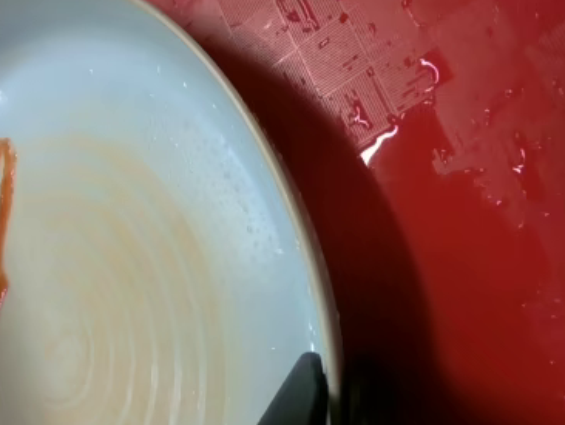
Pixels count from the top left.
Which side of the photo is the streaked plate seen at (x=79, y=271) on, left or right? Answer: Left
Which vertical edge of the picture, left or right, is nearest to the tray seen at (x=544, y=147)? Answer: Right
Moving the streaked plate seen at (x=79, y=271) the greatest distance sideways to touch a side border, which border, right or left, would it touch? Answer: Right
